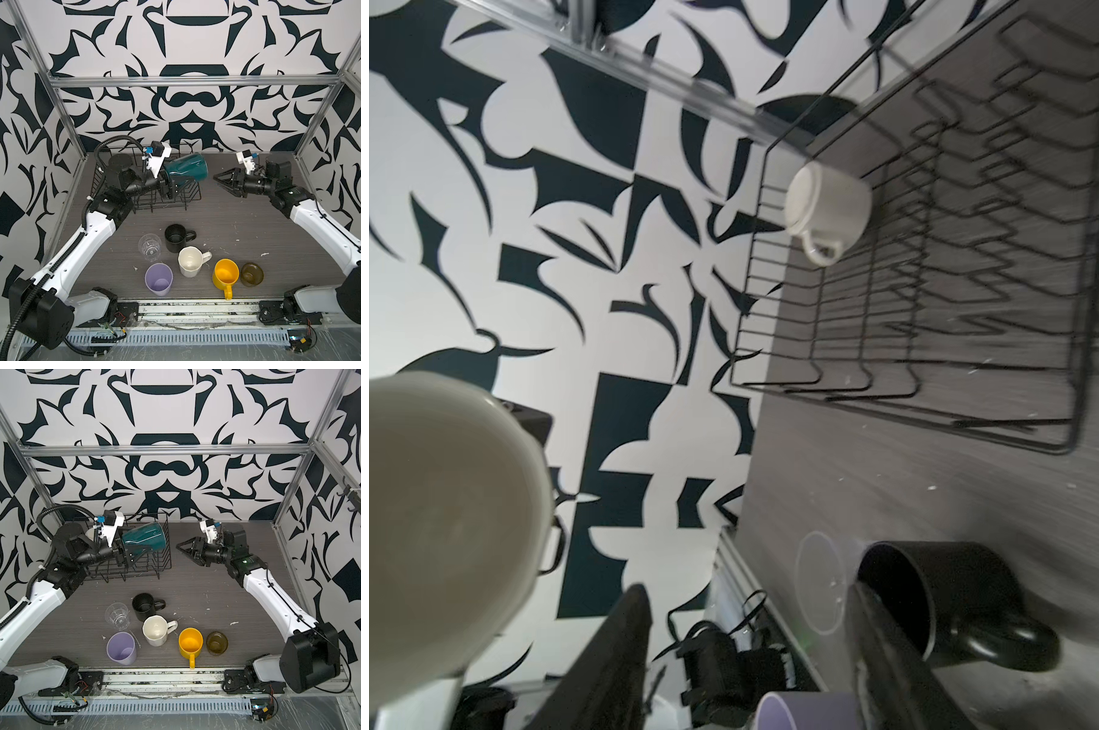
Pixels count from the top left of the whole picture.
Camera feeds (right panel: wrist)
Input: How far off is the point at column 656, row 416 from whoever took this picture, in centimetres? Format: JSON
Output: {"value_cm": 74.8}
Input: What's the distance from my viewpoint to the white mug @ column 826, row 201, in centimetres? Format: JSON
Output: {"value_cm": 47.5}
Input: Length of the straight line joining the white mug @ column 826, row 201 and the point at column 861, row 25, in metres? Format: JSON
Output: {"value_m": 0.231}
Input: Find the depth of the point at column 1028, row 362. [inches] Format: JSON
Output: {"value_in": 12.5}
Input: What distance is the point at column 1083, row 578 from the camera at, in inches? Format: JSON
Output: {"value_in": 10.4}
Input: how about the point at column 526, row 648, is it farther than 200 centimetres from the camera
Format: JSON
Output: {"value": false}
